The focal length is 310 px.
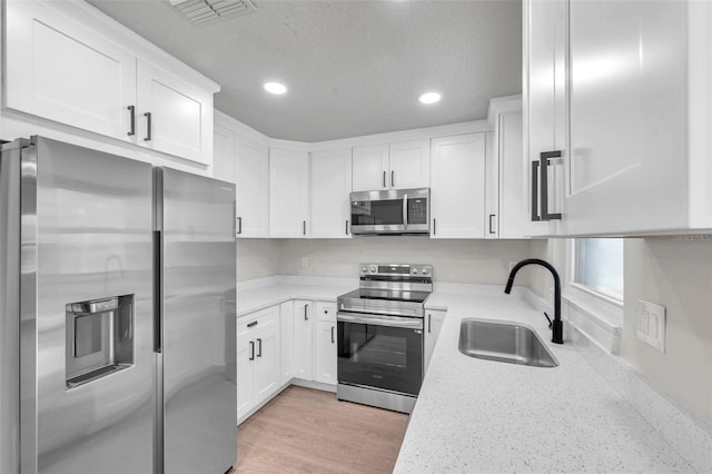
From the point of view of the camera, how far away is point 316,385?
2.92m

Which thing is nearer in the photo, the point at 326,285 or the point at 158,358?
the point at 158,358

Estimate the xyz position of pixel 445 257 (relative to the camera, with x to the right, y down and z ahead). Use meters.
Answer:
(0.88, 0.20, 3.08)

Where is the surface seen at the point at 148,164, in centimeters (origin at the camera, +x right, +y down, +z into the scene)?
(-89, -31, 134)

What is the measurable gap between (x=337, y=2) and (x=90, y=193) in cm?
122

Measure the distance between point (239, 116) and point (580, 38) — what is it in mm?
2494

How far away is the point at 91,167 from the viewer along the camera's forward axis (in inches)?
44.5

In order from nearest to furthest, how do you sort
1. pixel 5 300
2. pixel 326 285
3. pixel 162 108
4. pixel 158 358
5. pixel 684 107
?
pixel 684 107 < pixel 5 300 < pixel 158 358 < pixel 162 108 < pixel 326 285

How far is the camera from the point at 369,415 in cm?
252

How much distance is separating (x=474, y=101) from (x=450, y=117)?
1.02 ft

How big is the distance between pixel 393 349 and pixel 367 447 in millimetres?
705

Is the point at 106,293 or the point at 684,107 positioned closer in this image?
the point at 684,107

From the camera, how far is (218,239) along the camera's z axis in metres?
1.71

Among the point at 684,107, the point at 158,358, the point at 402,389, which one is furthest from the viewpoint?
the point at 402,389

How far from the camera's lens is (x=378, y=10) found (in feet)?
4.43

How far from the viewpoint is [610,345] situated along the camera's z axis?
42.8 inches

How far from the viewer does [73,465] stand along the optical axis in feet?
3.54

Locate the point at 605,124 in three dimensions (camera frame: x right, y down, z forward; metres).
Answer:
(0.31, -0.14, 0.39)

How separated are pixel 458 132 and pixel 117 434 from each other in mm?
2881

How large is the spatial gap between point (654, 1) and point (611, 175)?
0.17 m

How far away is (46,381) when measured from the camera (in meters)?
1.01

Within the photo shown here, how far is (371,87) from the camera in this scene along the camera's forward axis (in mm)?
2035

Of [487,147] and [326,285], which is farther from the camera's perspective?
[326,285]
